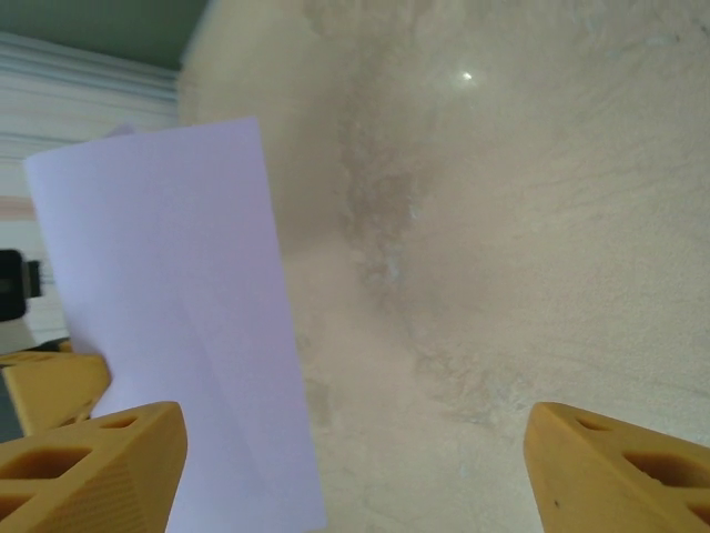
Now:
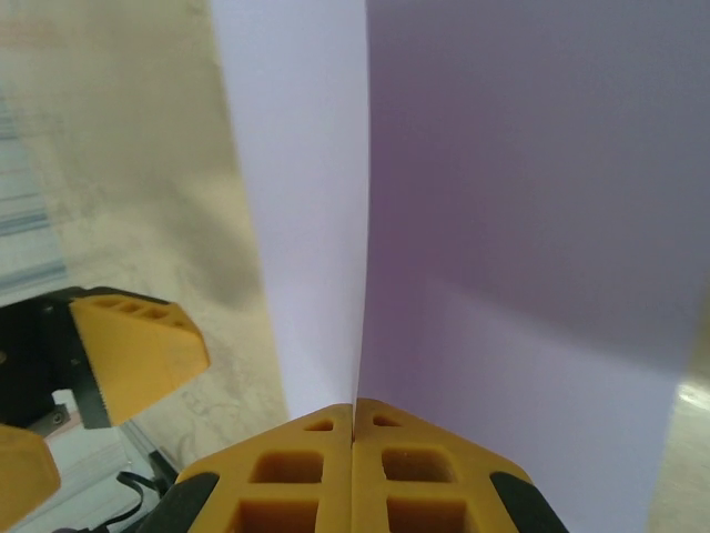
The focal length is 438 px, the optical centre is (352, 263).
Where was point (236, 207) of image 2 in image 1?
[346, 285]
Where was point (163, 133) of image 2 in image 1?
[307, 253]
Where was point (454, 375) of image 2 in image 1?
[453, 345]
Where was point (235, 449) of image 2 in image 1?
on the gripper
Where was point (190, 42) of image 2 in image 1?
[333, 206]
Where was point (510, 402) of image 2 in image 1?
[477, 349]
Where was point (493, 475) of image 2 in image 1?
on the gripper
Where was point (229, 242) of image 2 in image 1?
[338, 308]
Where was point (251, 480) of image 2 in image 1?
on the gripper
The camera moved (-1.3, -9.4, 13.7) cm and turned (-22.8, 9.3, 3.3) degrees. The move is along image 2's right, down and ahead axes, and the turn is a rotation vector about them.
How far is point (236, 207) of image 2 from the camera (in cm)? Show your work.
In image 1: (346, 285)
Lens distortion: small
Corrected for the turn = (346, 285) rotated by (22.8, -9.3, -3.3) degrees = (267, 105)
Parallax in y = 105 - 207 = -102 px
Pixels from centre = 105 - 263 = -158 px
Depth = (focal length * move down - pixels from centre * move ahead) / parallax = (438 * (-9.4) - (-158) * 13.7) / (-102) = (-4117.2 - (-2164.6)) / (-102) = -1952.6 / (-102) = 19.1 cm
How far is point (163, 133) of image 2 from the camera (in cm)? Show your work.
In image 1: (307, 253)
Lens distortion: small
Corrected for the turn = (307, 253) rotated by (22.8, -9.3, -3.3) degrees = (218, 69)
Parallax in y = 69 - 133 = -64 px
Pixels from centre = 69 - 263 = -194 px
Depth = (focal length * move down - pixels from centre * move ahead) / parallax = (438 * (-9.4) - (-194) * 13.7) / (-64) = (-4117.2 - (-2657.8)) / (-64) = -1459.4 / (-64) = 22.8 cm
